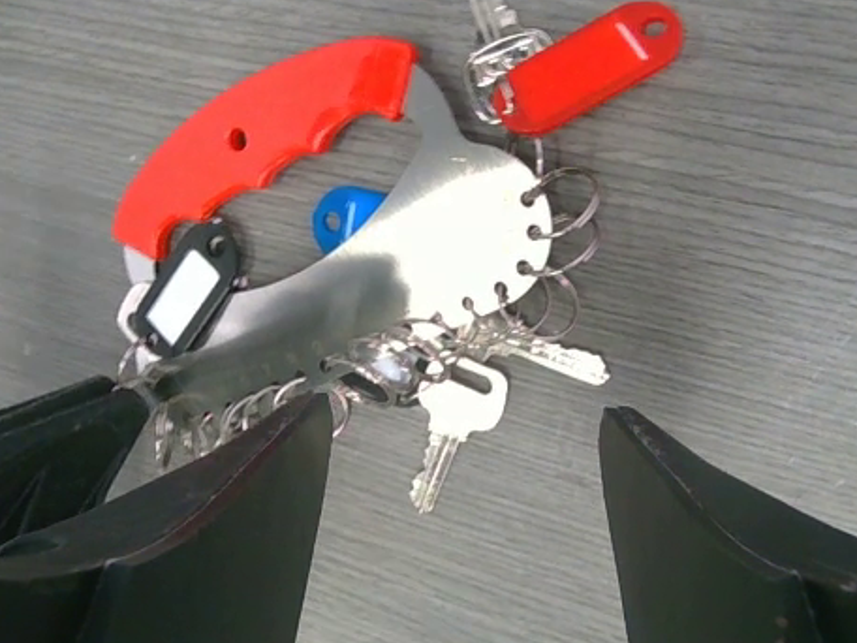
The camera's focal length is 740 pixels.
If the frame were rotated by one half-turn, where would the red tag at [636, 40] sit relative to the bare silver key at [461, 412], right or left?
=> Left
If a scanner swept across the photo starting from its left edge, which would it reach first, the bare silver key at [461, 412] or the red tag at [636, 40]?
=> The bare silver key
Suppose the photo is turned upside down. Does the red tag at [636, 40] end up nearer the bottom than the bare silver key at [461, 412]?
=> Yes
